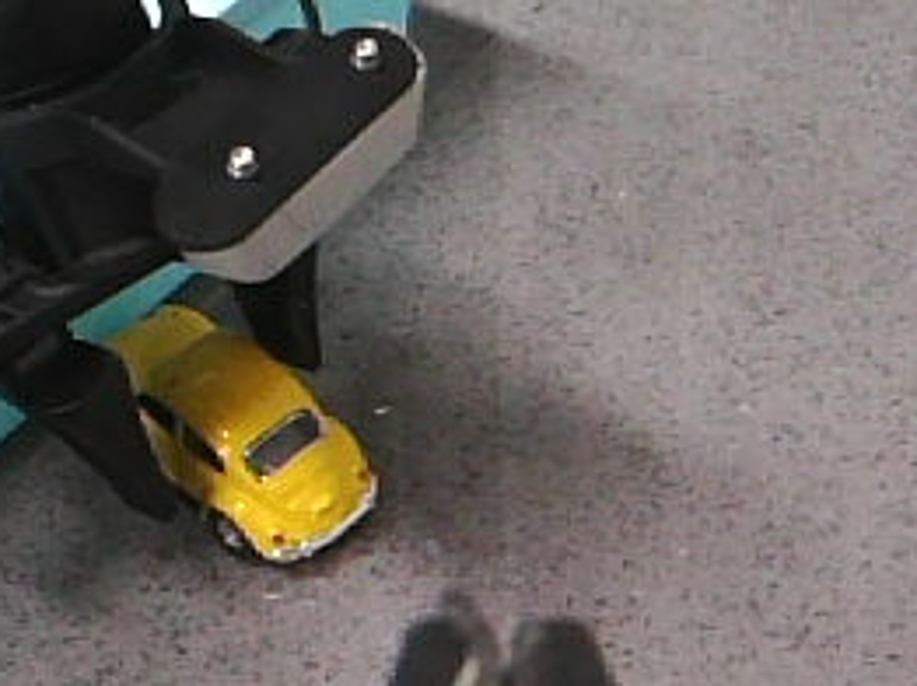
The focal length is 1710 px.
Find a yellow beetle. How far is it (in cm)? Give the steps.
Position in the image: (278, 474)
Edge pixels: (171, 481), (300, 378)
Span in pixels = sqrt((300 - 171)^2 + (481 - 378)^2) = 165 px
Real span: about 4.8 cm
Depth = focal length * real span / span in pixels = 1710 * 4.8 / 165 = 49.7 cm
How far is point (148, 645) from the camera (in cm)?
47.8
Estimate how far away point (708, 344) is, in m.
0.563
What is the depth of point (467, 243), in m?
0.602
